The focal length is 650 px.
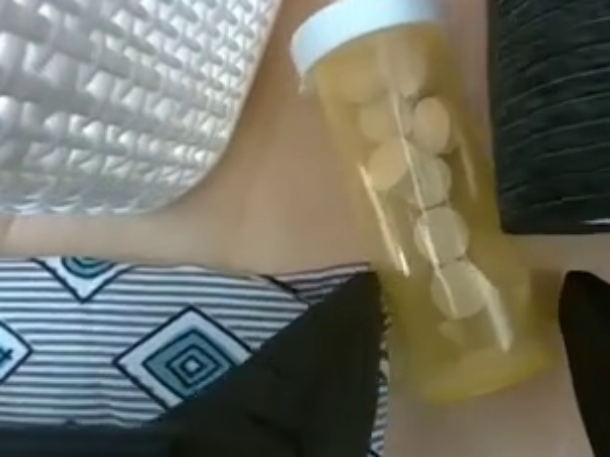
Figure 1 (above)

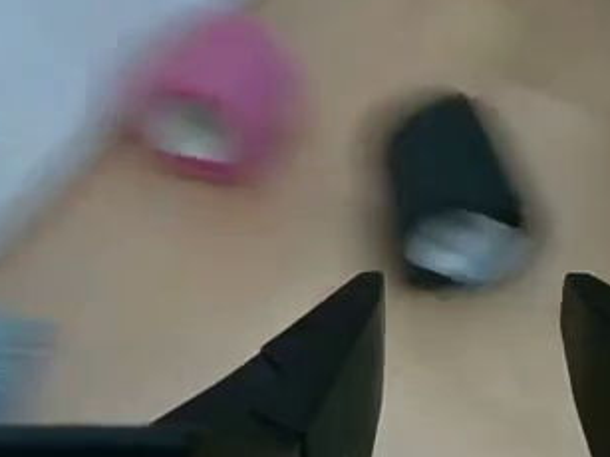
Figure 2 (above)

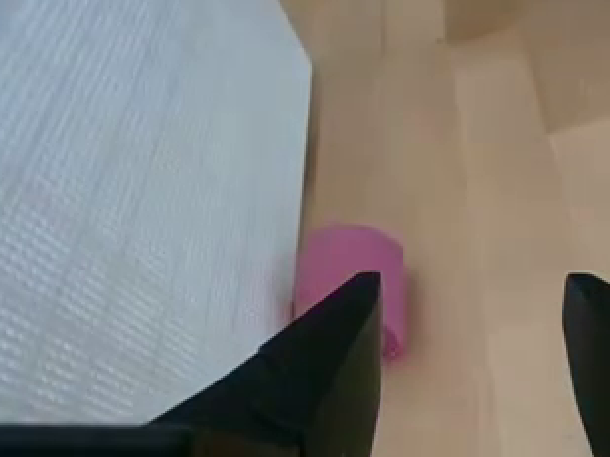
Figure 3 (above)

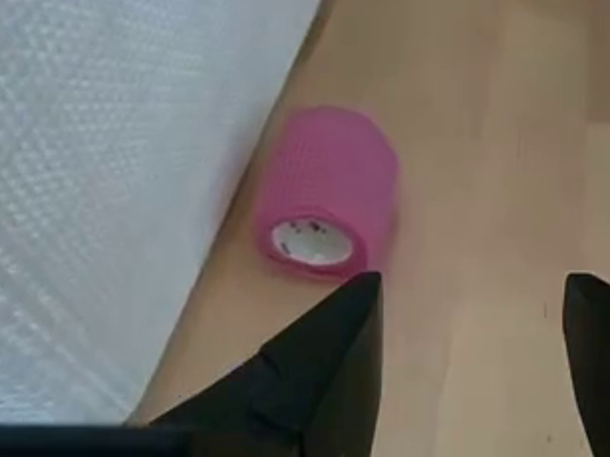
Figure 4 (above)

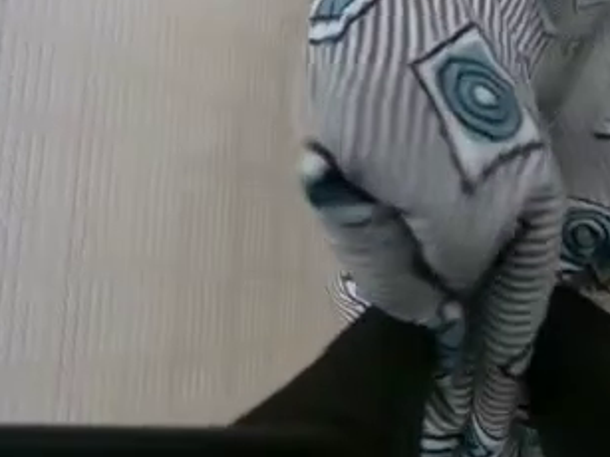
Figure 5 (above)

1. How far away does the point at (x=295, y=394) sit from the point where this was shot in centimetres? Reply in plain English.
Close to 6.8 cm.
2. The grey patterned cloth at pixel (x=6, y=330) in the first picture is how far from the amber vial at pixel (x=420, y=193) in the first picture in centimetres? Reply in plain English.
About 8.2 cm.
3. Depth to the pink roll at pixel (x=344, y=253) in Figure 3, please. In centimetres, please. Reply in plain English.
That's 30.6 cm.
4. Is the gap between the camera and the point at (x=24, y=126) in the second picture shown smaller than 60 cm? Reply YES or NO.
YES
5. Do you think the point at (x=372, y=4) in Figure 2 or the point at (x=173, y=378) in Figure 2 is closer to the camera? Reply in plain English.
the point at (x=173, y=378) in Figure 2
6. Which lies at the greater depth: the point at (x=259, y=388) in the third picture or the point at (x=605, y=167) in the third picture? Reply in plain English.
The more distant is the point at (x=605, y=167) in the third picture.
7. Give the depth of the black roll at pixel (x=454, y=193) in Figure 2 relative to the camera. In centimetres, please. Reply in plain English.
The camera is 20.0 cm from the black roll at pixel (x=454, y=193) in Figure 2.
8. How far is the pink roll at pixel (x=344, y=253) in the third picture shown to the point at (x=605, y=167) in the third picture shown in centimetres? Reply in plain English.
~14.2 cm
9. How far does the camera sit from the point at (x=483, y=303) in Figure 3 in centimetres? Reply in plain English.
The camera is 31.2 cm from the point at (x=483, y=303) in Figure 3.
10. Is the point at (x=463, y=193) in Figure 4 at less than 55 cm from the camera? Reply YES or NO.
YES
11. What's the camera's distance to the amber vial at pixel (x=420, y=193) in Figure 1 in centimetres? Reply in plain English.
It's roughly 10.4 cm from the lens.
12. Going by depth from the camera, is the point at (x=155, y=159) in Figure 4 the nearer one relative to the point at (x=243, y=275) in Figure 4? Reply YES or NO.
YES
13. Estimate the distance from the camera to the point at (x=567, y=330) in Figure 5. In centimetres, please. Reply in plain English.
Roughly 7.9 cm.
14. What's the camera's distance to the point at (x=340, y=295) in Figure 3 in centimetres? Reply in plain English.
9.7 cm from the camera.
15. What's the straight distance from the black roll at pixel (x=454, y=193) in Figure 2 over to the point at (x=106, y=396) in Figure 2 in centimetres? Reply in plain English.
roughly 12.7 cm
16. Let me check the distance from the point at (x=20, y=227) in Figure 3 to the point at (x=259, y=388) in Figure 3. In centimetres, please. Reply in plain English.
About 16.4 cm apart.
